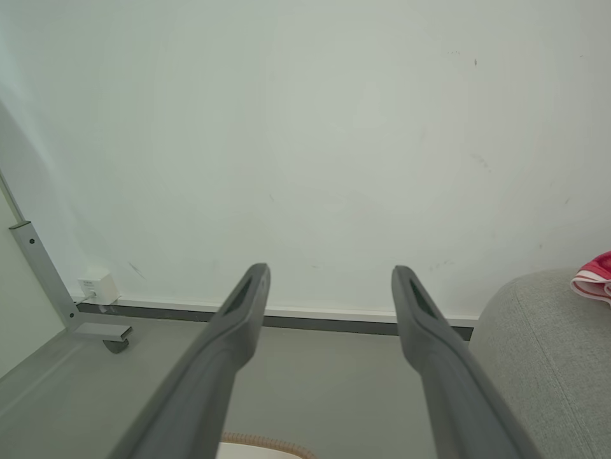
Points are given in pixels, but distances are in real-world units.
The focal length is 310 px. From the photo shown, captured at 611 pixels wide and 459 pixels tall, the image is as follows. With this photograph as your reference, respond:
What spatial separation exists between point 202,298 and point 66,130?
52.3 centimetres

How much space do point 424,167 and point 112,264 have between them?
2.941 feet

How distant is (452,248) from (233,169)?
497mm

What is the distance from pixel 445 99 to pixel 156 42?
1.824 ft

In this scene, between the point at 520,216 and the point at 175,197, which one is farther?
the point at 175,197

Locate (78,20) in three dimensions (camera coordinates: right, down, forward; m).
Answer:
(-0.457, -0.420, 0.676)

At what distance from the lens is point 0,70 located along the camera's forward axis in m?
0.786

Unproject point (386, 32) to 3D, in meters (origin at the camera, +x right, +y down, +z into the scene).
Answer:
(0.133, -0.322, 0.519)

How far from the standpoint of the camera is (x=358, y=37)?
53.4cm

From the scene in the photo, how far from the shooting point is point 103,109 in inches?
29.29

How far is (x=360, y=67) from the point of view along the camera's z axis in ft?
1.808

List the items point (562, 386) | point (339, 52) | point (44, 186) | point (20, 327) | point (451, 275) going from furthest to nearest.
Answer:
point (44, 186) > point (20, 327) > point (451, 275) > point (339, 52) > point (562, 386)

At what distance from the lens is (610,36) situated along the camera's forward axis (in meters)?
0.421

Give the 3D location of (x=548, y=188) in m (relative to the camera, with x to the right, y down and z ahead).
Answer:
(0.439, -0.076, 0.525)

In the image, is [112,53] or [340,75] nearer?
[340,75]

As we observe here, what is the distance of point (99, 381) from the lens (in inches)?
30.65

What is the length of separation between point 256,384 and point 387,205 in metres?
0.491

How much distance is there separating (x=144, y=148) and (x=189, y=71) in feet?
0.699

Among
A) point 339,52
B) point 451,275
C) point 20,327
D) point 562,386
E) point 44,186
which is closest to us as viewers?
point 562,386

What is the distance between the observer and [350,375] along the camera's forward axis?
0.668m

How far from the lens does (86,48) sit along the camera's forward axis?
696mm

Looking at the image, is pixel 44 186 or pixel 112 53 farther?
pixel 44 186

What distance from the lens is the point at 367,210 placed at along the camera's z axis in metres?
0.647
